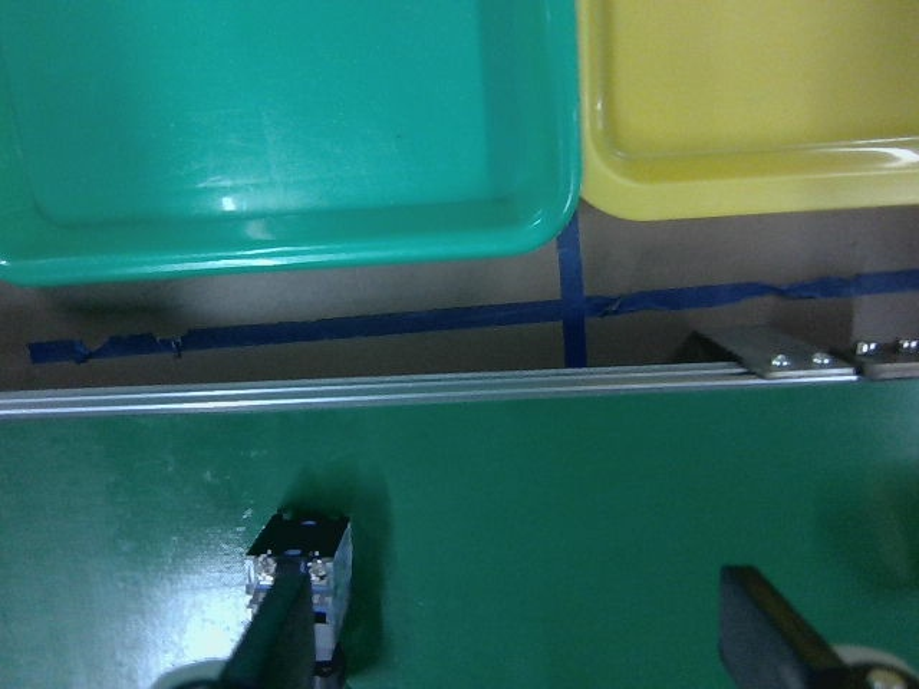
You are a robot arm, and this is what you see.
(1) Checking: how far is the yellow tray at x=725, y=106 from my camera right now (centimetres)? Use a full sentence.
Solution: Seen from the camera, the yellow tray at x=725, y=106 lies at a depth of 27.2cm.
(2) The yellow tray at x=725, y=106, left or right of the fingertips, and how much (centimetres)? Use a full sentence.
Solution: To be in line with the yellow tray at x=725, y=106, the fingertips should slide 9.5cm to the right.
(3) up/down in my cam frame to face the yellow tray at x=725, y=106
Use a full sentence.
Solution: In this camera frame, the fingers aim at the yellow tray at x=725, y=106 once they move up.
